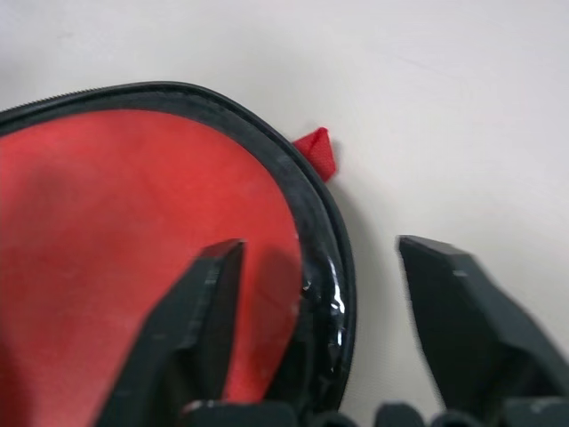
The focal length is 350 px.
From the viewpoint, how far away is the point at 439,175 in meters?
0.155

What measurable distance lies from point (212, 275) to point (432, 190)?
11.2cm

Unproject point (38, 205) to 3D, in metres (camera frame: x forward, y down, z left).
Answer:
(0.136, -0.003, 0.095)

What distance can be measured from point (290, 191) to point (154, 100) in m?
0.081

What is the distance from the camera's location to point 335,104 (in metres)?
0.170

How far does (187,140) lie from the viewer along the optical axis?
14.8cm

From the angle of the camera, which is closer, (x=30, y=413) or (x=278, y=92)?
(x=30, y=413)

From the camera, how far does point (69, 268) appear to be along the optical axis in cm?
12.7

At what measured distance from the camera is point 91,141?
149mm

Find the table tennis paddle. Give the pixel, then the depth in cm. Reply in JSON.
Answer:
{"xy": [133, 231], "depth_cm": 13.5}

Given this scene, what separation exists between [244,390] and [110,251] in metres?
0.071

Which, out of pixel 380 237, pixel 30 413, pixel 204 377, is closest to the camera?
pixel 204 377

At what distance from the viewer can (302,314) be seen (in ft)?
0.360

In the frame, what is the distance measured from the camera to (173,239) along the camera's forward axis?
134 millimetres

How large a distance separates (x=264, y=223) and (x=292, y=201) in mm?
13

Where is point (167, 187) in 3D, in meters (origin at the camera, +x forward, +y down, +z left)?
(0.143, -0.010, 0.046)

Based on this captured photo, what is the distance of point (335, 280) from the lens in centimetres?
11.1

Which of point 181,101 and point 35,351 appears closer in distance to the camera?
point 35,351
